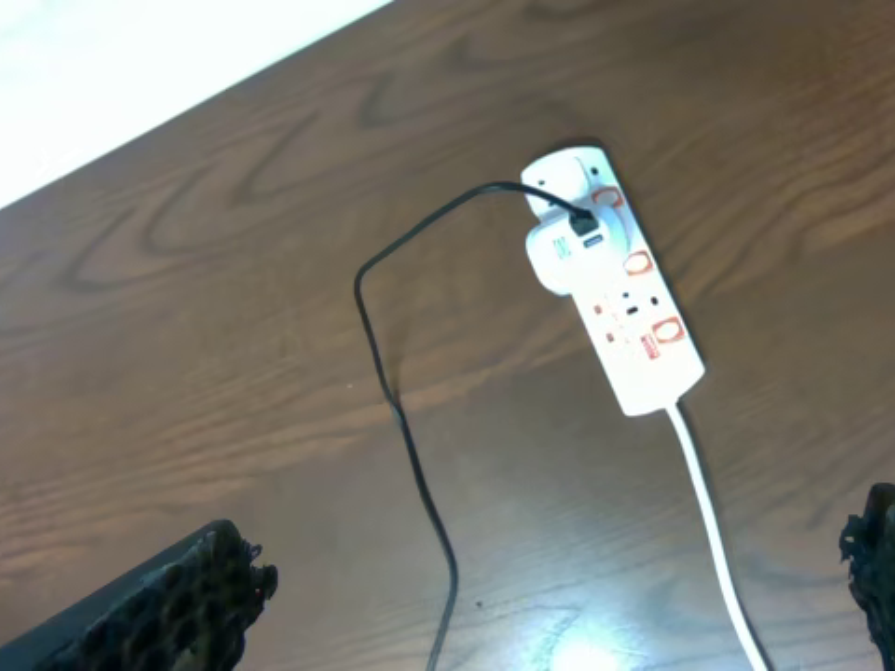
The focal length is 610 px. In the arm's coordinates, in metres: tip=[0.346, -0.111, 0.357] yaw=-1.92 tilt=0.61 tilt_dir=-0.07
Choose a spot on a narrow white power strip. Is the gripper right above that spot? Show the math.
Narrow white power strip: pixel (595, 263)
Spot straight below the gripper: (632, 454)
Error right in the image ≈ -0.019 m
Error up in the image ≈ 0.132 m
Image right, in the arm's axes = (cos(yaw), sin(yaw)) = (cos(-1.92), sin(-1.92)) = (-0.342, -0.940)
Image up, in the arm's axes = (-sin(yaw), cos(yaw)) = (0.940, -0.342)
Move = error right × image right + error up × image up = -0.019 × (-0.342, -0.940) + 0.132 × (0.940, -0.342) = (0.131, -0.027) m
New position = tip + move = (0.346, -0.111) + (0.131, -0.027) = (0.477, -0.138) m
Distance to move = √(0.131² + (-0.027)²) = 0.134 m
Lined up (within 0.02 m)? 0.134 ≥ 0.02, so no
